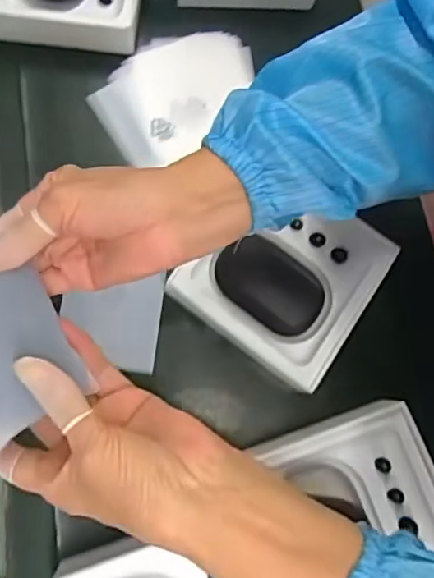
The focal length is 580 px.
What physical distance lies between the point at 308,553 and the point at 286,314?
198 mm

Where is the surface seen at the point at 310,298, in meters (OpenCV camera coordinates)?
(0.071, 0.002, 0.477)

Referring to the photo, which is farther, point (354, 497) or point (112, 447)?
point (354, 497)

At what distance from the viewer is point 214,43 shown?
528 millimetres

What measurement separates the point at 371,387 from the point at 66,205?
634 mm

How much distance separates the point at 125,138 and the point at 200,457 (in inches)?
12.16

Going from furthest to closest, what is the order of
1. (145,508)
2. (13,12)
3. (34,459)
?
1. (13,12)
2. (34,459)
3. (145,508)

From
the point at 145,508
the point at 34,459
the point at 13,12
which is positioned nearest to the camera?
the point at 145,508

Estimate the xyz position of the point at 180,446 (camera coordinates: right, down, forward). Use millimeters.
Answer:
(-20, 76, 316)

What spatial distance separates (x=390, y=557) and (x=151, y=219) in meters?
0.196

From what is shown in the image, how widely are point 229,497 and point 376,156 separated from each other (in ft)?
0.640

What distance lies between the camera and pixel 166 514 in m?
0.295

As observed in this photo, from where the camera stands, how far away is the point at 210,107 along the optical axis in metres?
0.512

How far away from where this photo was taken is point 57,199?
0.991 ft

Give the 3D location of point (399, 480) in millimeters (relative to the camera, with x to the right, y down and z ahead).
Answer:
(127, 130, 464)

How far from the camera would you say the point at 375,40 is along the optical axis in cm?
33.0

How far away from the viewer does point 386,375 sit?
2.779ft

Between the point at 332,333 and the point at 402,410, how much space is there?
7.0 cm

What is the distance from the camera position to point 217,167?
316 mm

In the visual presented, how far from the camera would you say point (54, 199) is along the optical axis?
0.302m

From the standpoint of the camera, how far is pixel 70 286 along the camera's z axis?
0.352m

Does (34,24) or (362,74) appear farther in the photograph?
(34,24)

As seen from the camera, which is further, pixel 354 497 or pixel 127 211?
pixel 354 497
